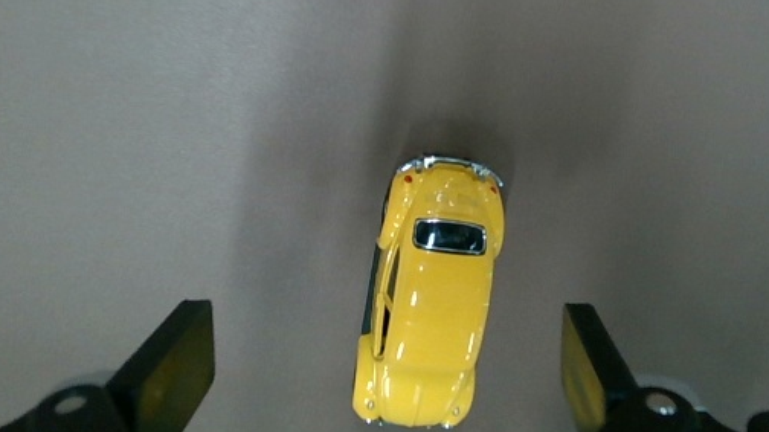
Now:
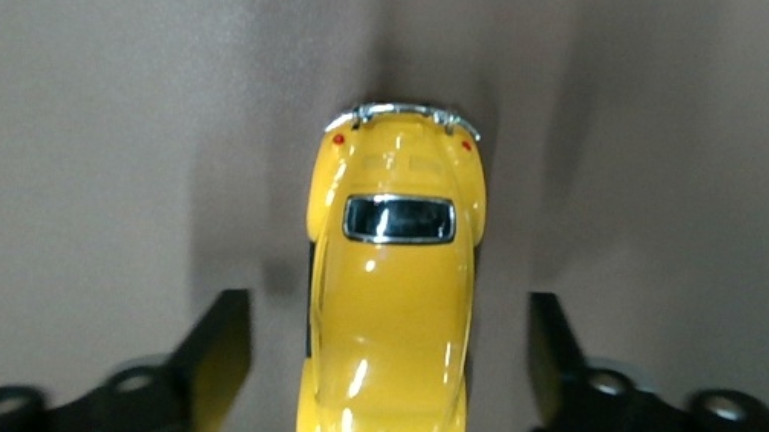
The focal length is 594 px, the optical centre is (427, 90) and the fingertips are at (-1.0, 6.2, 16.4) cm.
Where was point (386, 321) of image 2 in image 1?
[431, 305]
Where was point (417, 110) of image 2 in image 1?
[461, 163]
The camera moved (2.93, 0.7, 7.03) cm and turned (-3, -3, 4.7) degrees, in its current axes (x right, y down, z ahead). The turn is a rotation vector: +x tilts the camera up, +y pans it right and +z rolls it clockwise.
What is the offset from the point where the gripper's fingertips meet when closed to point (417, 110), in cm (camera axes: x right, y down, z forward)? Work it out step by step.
Same point in image 1: (461, 163)
Lens distortion: small
With the camera's turn undone = (461, 163) rotated by (3, 3, -4.7) degrees = (497, 128)
Shift in x = 497 - 417 = 80 px
Pixels from centre = 497 - 427 = 70 px
Depth = (focal length * move right - pixels from centre * move ahead) / shift = (594 * 2.93 - 70 * 7.03) / 80 = (1740.42 - 492.1) / 80 = 1248.32 / 80 = 15.6 cm
Right of the camera = (x - centre x) * depth / focal length = (417 - 427) * 15.6 / 594 = -0.3 cm
Down from the camera = (y - centre y) * depth / focal length = (110 - 90) * 15.6 / 594 = 0.5 cm
From the fingertips = (right, down, depth) - fingertips = (-0.3, 0.5, 15.6) - (-1.0, 6.2, 16.4) = (0.7, -5.7, -0.8) cm
Between the fingers? no
